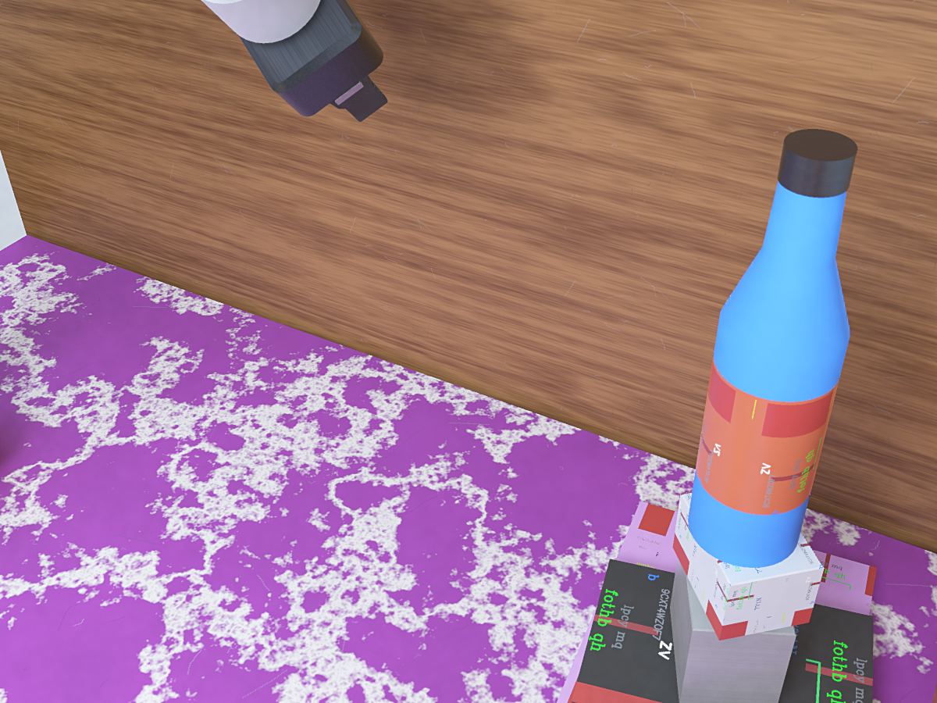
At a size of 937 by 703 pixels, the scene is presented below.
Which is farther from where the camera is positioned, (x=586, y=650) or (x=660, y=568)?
(x=660, y=568)

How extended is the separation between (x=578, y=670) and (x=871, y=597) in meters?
0.206

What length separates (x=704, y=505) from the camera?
1.835ft

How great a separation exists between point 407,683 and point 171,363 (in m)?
0.400

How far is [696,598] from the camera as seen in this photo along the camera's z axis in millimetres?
607

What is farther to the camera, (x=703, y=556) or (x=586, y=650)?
(x=586, y=650)

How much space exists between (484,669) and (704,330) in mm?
279

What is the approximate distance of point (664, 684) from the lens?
64.4 centimetres

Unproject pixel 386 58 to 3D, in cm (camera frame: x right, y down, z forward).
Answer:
(-5.9, -21.1, 76.6)

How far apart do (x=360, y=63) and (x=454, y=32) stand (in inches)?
6.42

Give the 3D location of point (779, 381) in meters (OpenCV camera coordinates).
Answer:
(0.143, 0.014, 0.487)

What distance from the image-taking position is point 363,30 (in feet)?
1.851

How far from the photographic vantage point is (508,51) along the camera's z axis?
711 mm

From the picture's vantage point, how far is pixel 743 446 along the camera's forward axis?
0.517m

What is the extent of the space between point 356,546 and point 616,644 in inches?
7.98

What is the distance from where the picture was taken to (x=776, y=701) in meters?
0.624

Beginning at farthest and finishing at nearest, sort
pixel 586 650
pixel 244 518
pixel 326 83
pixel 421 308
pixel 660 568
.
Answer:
pixel 421 308 → pixel 244 518 → pixel 660 568 → pixel 586 650 → pixel 326 83

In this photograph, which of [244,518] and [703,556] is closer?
[703,556]

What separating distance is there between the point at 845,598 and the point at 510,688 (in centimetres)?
23.2

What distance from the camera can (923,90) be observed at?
591 mm

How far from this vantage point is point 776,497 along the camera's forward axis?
532 mm

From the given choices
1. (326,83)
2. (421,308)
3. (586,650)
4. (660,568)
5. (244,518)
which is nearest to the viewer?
(326,83)

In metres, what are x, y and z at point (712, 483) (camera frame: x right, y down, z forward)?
(0.125, 0.068, 0.546)
